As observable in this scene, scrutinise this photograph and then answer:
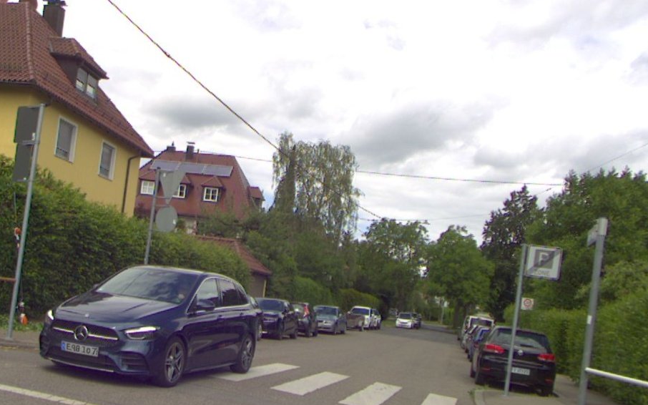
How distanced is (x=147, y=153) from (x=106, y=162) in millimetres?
3155

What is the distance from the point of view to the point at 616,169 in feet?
141

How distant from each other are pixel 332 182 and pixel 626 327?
143ft

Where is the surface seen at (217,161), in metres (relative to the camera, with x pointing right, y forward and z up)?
(-8.73, 57.17, 3.22)

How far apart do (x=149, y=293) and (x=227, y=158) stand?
47405 millimetres

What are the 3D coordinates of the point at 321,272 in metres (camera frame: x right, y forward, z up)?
(-0.30, 49.82, -4.71)

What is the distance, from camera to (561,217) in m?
44.3

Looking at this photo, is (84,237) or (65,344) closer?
(65,344)

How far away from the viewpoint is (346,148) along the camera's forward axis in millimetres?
63947

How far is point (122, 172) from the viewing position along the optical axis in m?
31.6

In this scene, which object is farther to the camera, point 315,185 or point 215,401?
point 315,185

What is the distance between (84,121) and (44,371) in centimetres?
2063

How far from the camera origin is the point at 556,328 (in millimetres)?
28479

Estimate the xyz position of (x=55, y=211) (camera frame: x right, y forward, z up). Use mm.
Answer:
(-5961, 15047, -152)

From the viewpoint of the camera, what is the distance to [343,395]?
1091cm

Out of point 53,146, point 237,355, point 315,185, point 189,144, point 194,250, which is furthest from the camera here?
point 315,185

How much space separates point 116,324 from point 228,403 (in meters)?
1.63

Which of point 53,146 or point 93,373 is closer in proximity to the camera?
point 93,373

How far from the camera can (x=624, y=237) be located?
3966cm

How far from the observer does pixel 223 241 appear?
33352 mm

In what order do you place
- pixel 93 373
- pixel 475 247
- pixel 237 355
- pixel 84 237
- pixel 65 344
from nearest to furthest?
pixel 65 344 → pixel 93 373 → pixel 237 355 → pixel 84 237 → pixel 475 247

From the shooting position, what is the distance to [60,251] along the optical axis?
15143 millimetres

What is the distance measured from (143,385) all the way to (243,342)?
9.44 ft
